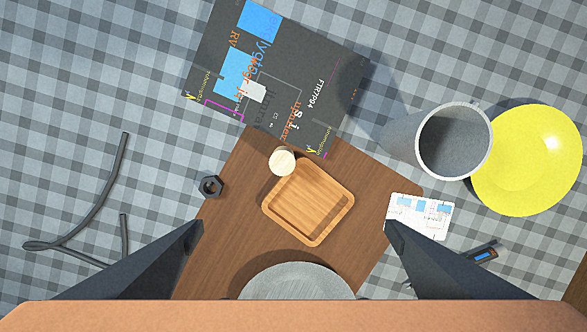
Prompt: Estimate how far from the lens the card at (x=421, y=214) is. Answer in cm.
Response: 32.5 cm

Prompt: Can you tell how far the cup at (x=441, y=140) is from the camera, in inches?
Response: 10.3 in

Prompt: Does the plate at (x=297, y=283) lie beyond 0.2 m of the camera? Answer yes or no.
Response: yes

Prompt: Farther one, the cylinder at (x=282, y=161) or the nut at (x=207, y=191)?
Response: the nut

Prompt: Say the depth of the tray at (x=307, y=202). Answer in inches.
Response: 12.5 in

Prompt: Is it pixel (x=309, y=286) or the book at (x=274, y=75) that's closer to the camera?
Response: the book at (x=274, y=75)

